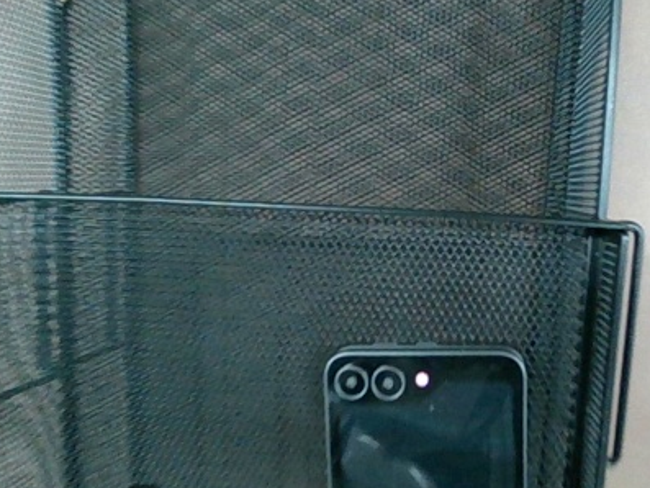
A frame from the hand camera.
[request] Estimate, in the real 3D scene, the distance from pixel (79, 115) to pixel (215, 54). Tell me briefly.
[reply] Just about 8.0 cm.
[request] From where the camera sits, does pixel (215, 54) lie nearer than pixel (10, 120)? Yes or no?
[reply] no
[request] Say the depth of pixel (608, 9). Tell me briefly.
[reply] I'd estimate 22.0 cm.
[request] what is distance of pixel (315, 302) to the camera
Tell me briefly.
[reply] 36.5 cm, roughly.
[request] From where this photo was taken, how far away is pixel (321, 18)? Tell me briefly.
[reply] I'd say 35.1 cm.
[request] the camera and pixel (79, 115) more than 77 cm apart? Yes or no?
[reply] no
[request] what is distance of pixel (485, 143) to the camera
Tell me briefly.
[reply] Somewhere near 34.2 cm.
